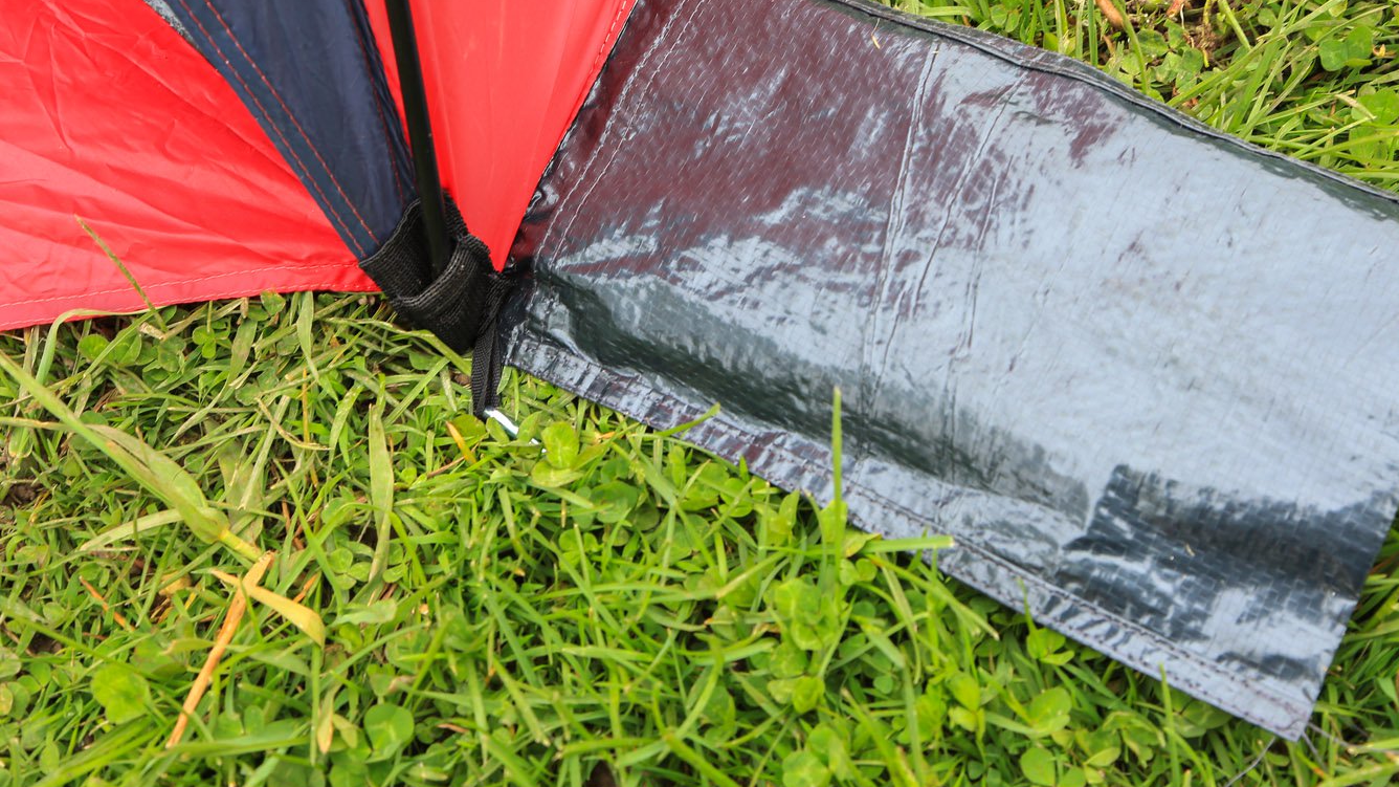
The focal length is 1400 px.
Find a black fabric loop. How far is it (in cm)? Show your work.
Pixel: (448, 290)
Endpoints: (392, 236), (490, 328)
Apparent size = sqrt((490 - 392)**2 + (328 - 236)**2) = 134 px
Actual size ~ 4.1 cm
Depth = focal length * actual size / apparent size = 1400 * 4.1 / 134 = 42.8 cm
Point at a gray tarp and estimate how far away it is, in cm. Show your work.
Pixel: (1005, 317)
Endpoints: (574, 129), (1398, 489)
Apparent size = sqrt((1398 - 574)**2 + (489 - 129)**2) = 899 px
Actual size ~ 25.1 cm
Depth = focal length * actual size / apparent size = 1400 * 25.1 / 899 = 39.1 cm
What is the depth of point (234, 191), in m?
0.448
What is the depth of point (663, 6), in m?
0.446
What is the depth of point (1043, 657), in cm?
38.3
